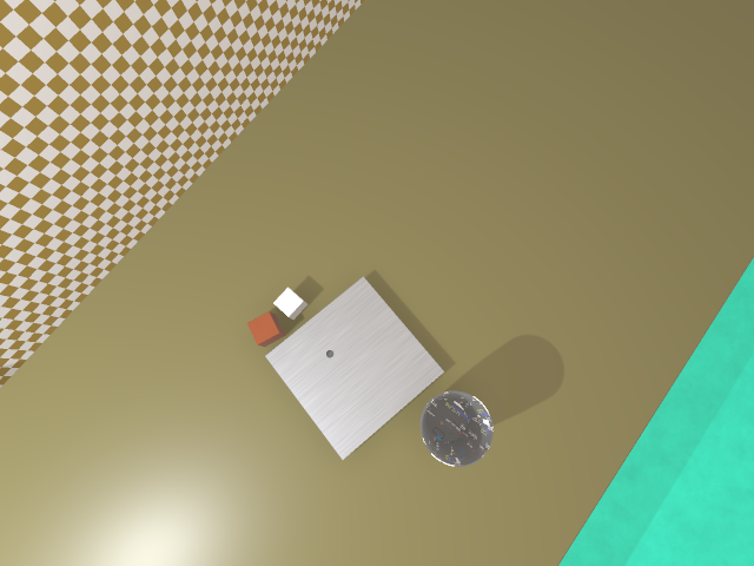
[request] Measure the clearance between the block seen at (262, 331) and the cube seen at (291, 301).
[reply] 1 centimetre.
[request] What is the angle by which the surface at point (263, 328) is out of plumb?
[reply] 90°.
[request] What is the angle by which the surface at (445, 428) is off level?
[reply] 0°.
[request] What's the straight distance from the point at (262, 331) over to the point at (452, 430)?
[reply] 27 centimetres.
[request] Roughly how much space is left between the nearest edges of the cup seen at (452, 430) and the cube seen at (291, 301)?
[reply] 20 centimetres.
